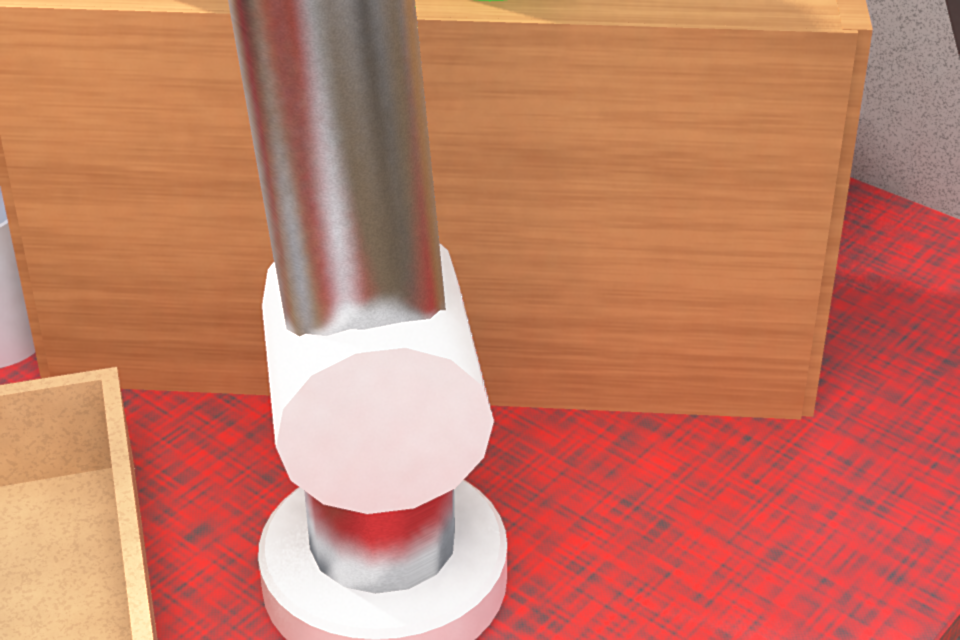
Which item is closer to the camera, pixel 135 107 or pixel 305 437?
pixel 305 437

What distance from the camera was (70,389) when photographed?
102.1cm

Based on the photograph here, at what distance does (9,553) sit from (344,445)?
0.923ft

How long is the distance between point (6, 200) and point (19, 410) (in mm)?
134

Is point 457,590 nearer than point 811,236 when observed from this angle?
Yes

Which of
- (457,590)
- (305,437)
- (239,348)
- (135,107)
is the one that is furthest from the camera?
(239,348)

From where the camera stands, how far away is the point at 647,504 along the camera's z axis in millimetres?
1041

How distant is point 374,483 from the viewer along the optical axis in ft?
2.821

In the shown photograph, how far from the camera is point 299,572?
3.109ft

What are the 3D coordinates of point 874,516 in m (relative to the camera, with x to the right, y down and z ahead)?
(0.244, 0.121, 1.032)

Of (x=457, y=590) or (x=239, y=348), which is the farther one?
(x=239, y=348)

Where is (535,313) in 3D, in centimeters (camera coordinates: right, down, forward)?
(3.5, -0.4, 106.8)

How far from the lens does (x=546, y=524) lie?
102.7 cm

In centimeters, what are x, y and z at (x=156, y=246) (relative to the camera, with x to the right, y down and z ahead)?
(-20.5, -4.7, 105.8)

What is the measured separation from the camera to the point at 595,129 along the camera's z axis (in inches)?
38.66

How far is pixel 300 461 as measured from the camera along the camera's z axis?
2.765 feet

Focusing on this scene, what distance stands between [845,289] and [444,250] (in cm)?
41.4

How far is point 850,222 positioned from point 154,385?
1.783ft

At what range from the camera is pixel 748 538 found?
1017 mm

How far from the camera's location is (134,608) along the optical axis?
0.873m

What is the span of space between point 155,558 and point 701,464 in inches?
13.66

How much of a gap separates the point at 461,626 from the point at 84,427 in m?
0.280

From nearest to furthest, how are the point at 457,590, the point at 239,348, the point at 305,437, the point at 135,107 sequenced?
the point at 305,437, the point at 457,590, the point at 135,107, the point at 239,348
